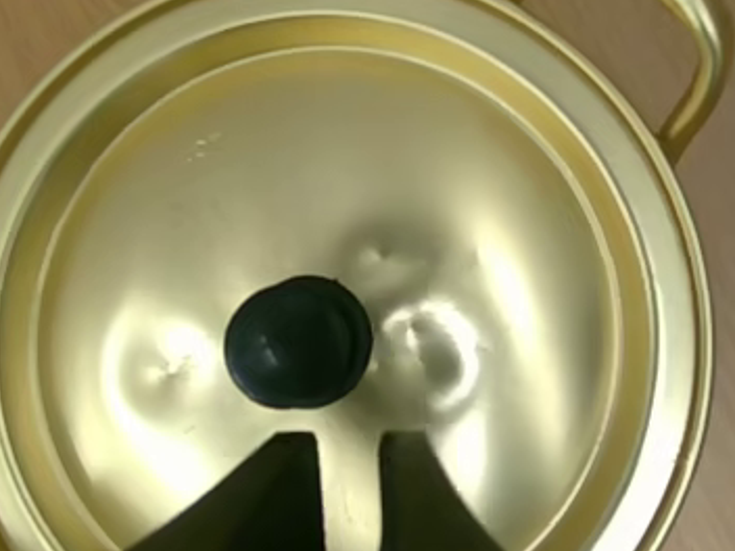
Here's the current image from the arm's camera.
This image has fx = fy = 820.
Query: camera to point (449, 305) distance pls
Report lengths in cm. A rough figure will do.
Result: 16 centimetres
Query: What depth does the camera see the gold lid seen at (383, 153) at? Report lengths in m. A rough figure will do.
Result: 0.17 metres
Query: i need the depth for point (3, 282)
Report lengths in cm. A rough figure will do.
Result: 18 centimetres
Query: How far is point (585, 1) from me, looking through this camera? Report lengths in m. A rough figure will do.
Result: 0.24 metres
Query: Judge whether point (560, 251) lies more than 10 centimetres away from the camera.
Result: yes
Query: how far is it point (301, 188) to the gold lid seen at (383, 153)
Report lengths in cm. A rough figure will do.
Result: 2 centimetres
